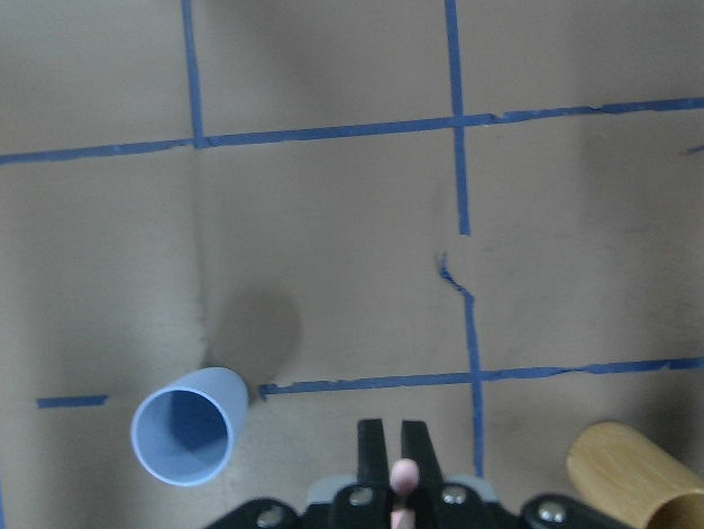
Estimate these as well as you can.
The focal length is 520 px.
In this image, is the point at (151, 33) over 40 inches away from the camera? no
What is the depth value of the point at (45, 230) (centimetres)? Close to 49.9 centimetres.
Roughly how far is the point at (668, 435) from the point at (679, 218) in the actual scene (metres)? Estimated: 0.204 metres.
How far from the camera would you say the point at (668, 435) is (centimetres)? 48.5 centimetres.
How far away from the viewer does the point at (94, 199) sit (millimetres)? About 494 millimetres.
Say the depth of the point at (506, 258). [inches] Somewhere near 18.9 inches.
